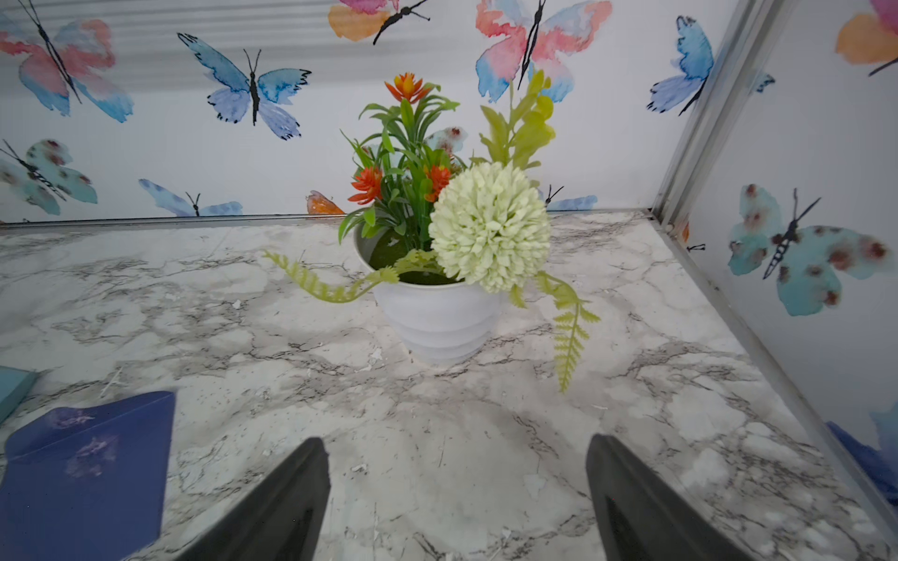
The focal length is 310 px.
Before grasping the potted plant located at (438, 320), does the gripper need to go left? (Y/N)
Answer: Y.
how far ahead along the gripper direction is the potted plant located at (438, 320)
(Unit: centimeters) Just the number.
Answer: 11.9
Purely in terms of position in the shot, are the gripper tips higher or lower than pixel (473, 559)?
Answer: Higher.
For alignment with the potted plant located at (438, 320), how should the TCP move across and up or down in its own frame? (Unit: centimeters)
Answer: 1.1 to the left and 3.2 down
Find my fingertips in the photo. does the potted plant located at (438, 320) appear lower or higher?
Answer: Higher.
